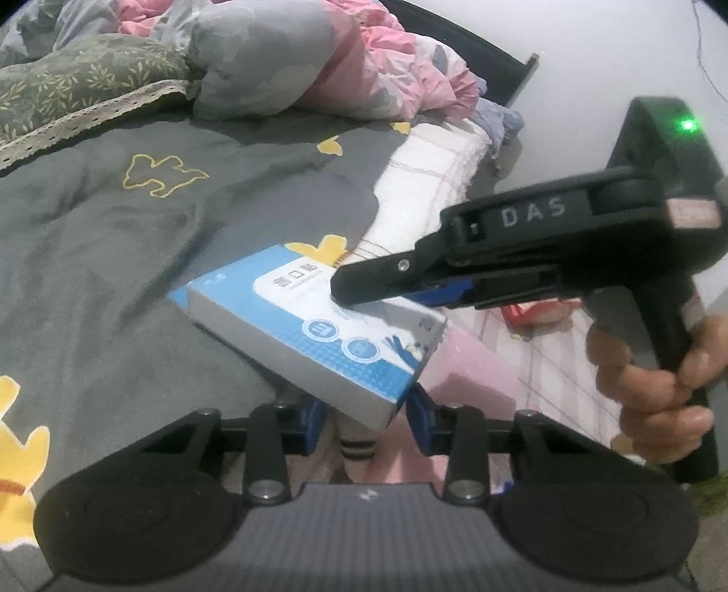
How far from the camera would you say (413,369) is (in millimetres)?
135

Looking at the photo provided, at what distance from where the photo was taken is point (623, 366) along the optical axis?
12.0 cm

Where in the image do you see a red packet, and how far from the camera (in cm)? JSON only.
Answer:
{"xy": [532, 313], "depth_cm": 38.4}

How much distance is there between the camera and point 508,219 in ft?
0.297

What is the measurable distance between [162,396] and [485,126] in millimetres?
1369

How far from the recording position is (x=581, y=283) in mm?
122

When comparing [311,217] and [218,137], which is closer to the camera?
[311,217]

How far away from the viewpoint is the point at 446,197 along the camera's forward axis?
38.5 cm

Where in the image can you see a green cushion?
[68, 86]

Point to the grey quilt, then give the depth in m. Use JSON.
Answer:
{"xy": [113, 254], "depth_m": 0.163}

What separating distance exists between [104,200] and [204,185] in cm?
8.7

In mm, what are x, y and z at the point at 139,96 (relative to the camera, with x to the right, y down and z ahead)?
(-253, -235, 252)

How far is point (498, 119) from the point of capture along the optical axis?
3.949 ft

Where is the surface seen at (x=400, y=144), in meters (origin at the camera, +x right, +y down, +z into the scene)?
(0.050, -0.278, 0.521)

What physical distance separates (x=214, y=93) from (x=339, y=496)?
43.1 centimetres

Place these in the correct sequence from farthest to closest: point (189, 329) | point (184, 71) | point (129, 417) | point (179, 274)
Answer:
point (184, 71)
point (179, 274)
point (189, 329)
point (129, 417)

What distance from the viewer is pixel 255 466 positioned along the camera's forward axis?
0.067 m

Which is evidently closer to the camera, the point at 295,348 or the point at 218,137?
the point at 295,348

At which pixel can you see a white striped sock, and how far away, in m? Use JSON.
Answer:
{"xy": [359, 450], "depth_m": 0.164}

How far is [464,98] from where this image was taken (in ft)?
2.696

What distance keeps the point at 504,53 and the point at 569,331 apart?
5.128 ft
